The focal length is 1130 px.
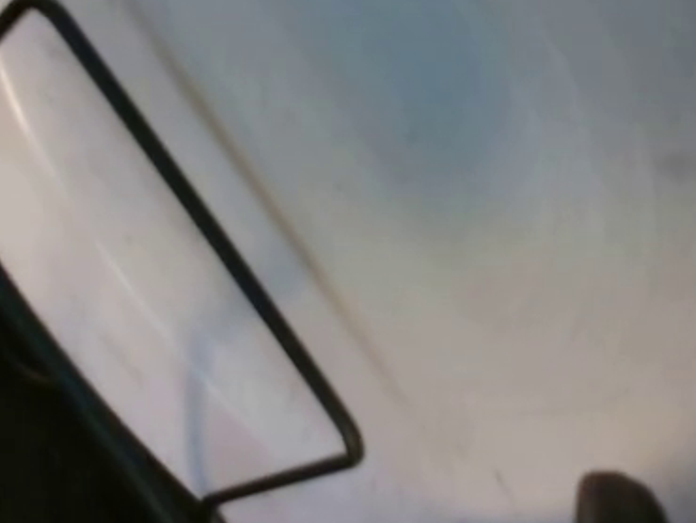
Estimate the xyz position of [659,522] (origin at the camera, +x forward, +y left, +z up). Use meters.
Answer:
(0.103, -0.028, -0.024)

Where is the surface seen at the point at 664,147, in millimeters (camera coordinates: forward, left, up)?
(144, -40, 15)

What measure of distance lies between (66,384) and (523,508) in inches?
4.24

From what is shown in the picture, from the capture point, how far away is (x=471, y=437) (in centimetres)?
19.5

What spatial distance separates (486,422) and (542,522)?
0.018 metres

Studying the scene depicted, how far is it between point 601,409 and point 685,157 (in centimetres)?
4.6

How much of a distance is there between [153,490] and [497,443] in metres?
0.094

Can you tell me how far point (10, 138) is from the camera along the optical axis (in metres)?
0.229

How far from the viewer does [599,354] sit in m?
0.169

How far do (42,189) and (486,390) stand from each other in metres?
0.102

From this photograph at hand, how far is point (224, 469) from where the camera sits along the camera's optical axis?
236 mm

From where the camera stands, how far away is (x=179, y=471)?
239mm

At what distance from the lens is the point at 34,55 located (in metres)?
0.220

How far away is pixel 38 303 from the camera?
23.4 cm

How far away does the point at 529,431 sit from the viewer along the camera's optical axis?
184mm

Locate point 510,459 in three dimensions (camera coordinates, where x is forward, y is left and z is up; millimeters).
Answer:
(189, -27, -33)

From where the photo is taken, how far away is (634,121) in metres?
0.145
